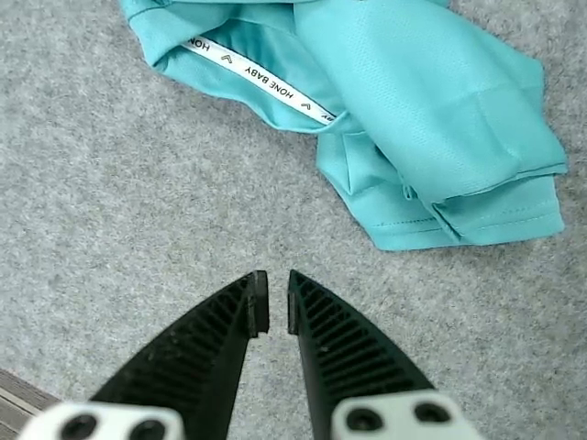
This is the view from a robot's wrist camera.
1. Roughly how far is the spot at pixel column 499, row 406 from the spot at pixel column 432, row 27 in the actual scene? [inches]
Around 9.2in, point to point.
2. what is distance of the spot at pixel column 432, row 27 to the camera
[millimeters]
Maybe 180mm.
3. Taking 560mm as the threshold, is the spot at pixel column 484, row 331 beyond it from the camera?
nope
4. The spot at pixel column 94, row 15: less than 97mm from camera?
nope
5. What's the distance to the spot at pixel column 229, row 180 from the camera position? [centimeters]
It's roughly 24.8cm from the lens.
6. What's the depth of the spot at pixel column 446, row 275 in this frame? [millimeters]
Maybe 252mm.
